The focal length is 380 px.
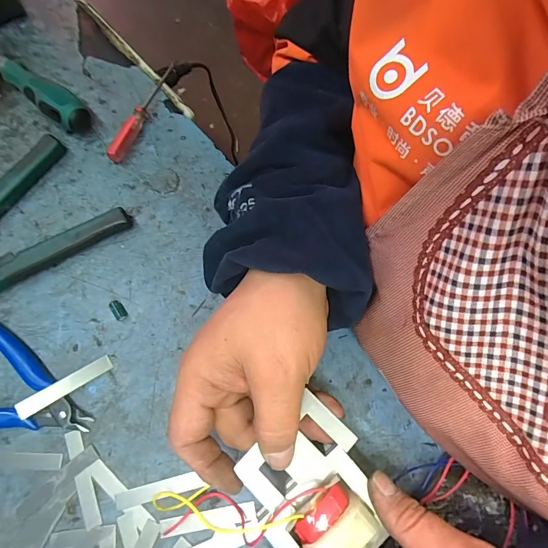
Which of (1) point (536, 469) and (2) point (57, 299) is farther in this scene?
(2) point (57, 299)

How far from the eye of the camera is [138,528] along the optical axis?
0.260 m

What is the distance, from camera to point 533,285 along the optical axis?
16.4 cm

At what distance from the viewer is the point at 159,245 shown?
12.66 inches

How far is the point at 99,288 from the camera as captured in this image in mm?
309

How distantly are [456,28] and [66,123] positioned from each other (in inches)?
12.25

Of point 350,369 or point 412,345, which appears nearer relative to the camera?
point 412,345

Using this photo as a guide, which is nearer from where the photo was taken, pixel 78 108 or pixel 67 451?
pixel 67 451

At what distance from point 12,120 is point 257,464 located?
0.372 m

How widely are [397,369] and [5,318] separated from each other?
296 millimetres

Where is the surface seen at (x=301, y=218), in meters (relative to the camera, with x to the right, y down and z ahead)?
(0.015, -0.032, 0.215)

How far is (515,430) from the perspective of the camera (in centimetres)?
19.4

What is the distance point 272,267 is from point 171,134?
0.211 metres

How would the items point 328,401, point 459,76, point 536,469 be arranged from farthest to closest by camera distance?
point 328,401
point 536,469
point 459,76

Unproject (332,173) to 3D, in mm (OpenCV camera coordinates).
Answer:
(38, -66, 246)

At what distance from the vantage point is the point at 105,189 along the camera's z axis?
1.104 feet

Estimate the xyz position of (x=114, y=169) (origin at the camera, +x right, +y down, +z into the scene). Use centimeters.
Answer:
(-14.4, -9.5, 34.1)

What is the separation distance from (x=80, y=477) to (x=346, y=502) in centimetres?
18.6

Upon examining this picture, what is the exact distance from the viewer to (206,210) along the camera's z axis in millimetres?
331

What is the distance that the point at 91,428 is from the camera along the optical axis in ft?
0.906

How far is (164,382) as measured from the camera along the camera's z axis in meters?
0.290

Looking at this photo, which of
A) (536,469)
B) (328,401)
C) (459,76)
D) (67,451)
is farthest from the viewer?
(67,451)

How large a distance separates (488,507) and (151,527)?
23.1 centimetres
